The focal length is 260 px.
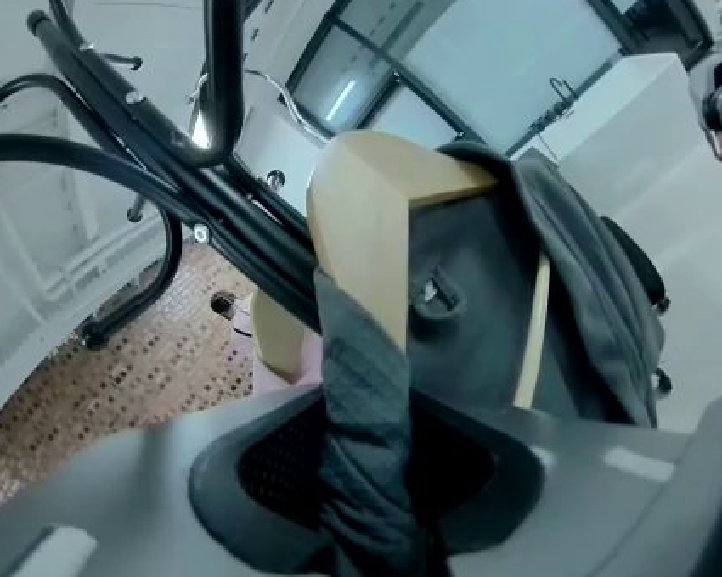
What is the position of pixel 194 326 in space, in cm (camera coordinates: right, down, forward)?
(-153.0, 37.9, 214.5)

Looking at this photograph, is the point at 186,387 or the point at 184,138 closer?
the point at 184,138

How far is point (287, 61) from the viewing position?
5.962 feet

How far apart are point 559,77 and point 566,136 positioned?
0.568 m

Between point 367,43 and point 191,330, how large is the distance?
3070 millimetres

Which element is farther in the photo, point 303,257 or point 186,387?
point 186,387

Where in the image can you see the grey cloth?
[369,391]

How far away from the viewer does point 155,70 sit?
41.42 inches

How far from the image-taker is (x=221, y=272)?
2.534 m

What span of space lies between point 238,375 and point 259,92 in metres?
2.679

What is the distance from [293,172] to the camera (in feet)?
8.015

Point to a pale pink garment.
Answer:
(310, 358)

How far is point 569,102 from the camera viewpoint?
1.440m

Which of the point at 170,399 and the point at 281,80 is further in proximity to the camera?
the point at 281,80

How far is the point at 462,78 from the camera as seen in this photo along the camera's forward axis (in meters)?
1.690

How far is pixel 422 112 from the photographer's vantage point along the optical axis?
1.969 meters

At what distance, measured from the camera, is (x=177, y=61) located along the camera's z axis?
114.0cm

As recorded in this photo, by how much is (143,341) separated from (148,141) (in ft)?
8.115

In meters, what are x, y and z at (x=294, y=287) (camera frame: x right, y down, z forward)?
(-0.038, 0.000, 0.144)
